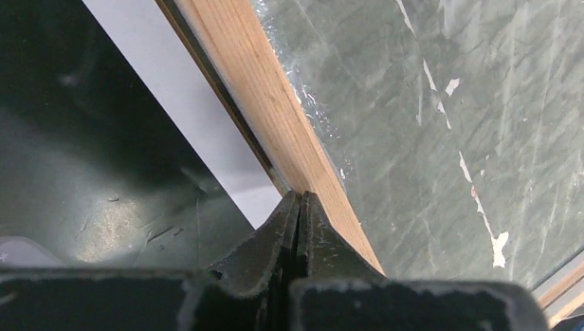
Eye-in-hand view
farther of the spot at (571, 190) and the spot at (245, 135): the spot at (571, 190)
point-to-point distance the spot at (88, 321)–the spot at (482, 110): 20.1 cm
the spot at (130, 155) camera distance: 13.5 cm
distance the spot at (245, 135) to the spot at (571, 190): 23.4 cm
